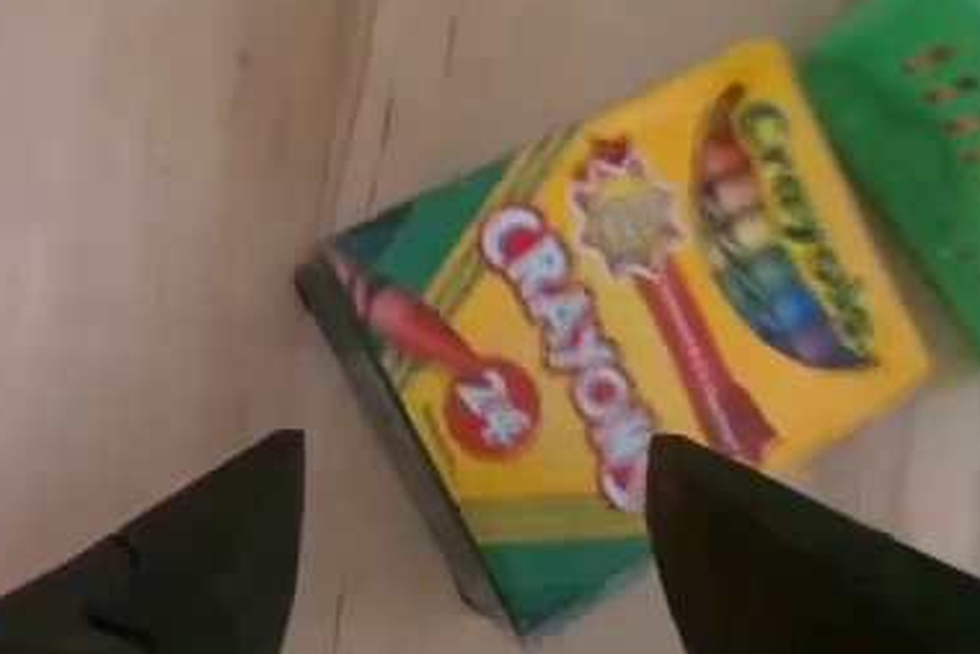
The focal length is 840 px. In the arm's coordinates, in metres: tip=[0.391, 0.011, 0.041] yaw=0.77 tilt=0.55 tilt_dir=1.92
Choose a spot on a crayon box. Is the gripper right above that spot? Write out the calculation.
Crayon box: pixel (616, 293)
Where the gripper would land: (446, 458)
Gap right in the image ≈ 0.031 m
Gap up in the image ≈ 0.027 m
Image right, in the arm's axes = (cos(yaw), sin(yaw)) = (cos(0.77), sin(0.77)) = (0.718, 0.696)
Image up, in the arm's axes = (-sin(yaw), cos(yaw)) = (-0.696, 0.718)
Move = gap right × image right + gap up × image up = 0.031 × (0.718, 0.696) + 0.027 × (-0.696, 0.718) = (0.003, 0.041) m
Goal = tip + move = (0.391, 0.011) + (0.003, 0.041) = (0.394, 0.052) m
Distance to move = √(0.003² + 0.041²) = 0.041 m
Lined up (within 0.02 m)? 0.041 ≥ 0.02, so no
